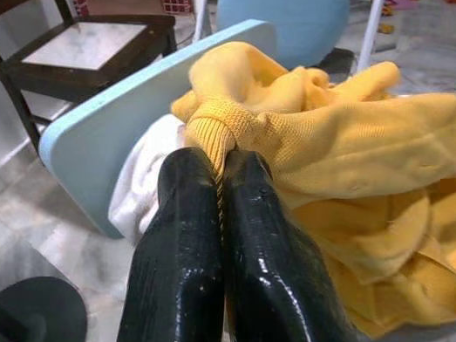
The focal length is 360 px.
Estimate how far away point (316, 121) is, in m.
0.141
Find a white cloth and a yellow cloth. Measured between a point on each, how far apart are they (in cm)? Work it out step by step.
White cloth: pixel (133, 203), depth ≈ 37.3 cm
Yellow cloth: pixel (368, 164), depth ≈ 17.7 cm
Gap in the image plane ≈ 15.7 cm
Depth gap = 37.3 − 17.7 = 19.6 cm
Straight-line distance = √(gap in the image plane² + depth gap²) = √(15.7² + 19.6²) = 25.1 cm
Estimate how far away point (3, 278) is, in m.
0.945
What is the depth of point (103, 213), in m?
0.440
